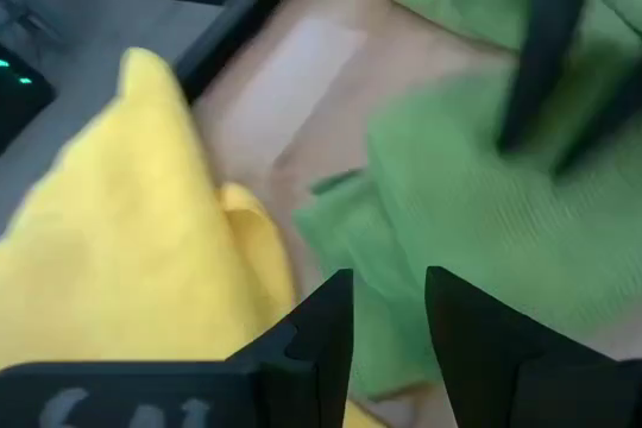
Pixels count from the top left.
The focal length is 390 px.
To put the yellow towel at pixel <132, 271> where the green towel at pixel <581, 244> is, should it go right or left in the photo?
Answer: Right
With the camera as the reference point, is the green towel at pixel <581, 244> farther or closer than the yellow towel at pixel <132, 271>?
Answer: Closer
